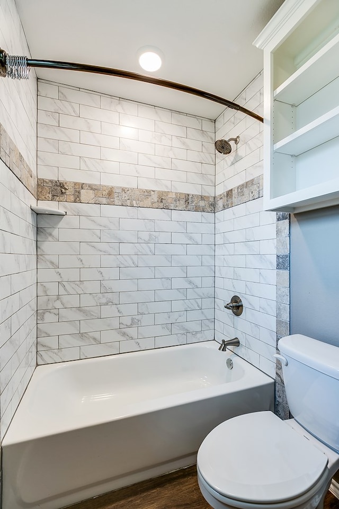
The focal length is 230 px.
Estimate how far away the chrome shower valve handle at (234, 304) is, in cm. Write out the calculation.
Edge pixels: (227, 303), (240, 315)
Physical span ≈ 15.9 cm
Span in the image = √((240 - 227)² + (315 - 303)²) = 18 px
Depth = focal length · physical span / span in the image = 230 · 15.9 / 18 = 203.2 cm
